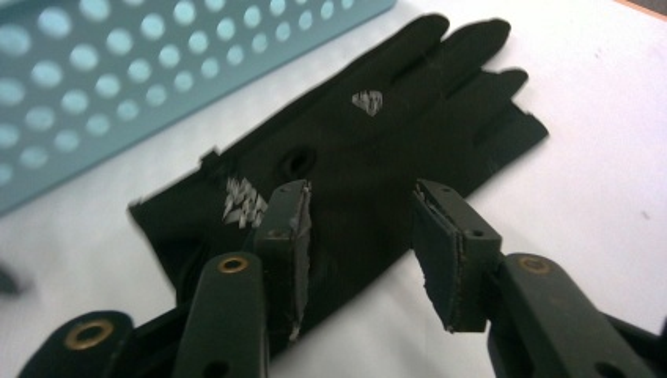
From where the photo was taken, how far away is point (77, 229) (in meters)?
0.16

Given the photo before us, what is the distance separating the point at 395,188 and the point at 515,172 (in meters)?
0.06

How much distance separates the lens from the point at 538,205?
14.9 cm

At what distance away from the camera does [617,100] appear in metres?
0.18

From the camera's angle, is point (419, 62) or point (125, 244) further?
point (419, 62)

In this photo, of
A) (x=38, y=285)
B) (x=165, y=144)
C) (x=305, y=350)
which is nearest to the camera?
(x=305, y=350)

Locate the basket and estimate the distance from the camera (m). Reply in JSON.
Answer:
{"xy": [156, 71], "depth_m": 0.161}

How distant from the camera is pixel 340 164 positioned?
0.512 ft

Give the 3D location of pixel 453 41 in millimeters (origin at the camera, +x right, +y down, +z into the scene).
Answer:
(70, -85, 198)

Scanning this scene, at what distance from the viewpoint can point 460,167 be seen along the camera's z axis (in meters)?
0.16

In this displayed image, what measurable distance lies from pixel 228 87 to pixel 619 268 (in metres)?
0.20

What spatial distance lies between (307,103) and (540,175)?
4.71 inches

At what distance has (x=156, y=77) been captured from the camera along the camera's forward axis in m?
0.16

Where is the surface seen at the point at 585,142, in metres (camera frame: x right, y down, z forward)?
(0.122, -0.022, 0.164)

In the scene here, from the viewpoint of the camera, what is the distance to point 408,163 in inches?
6.16

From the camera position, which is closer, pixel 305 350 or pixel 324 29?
pixel 305 350

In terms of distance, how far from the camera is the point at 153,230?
0.14 metres

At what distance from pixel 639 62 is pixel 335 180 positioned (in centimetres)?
18.5
